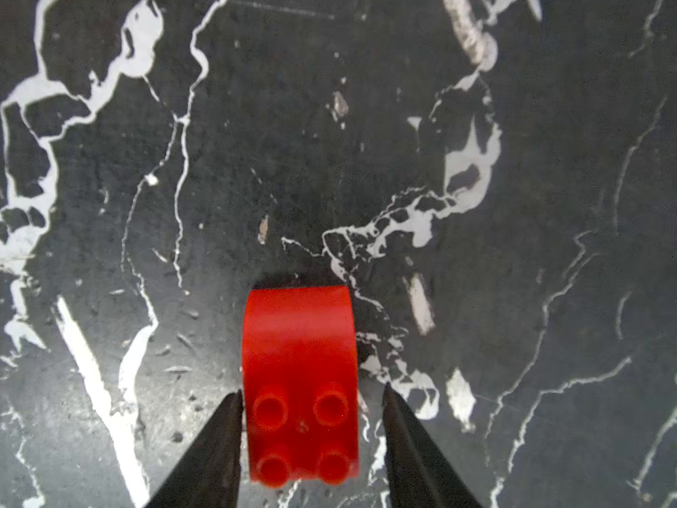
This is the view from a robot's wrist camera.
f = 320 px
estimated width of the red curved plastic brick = 0.031 meters.
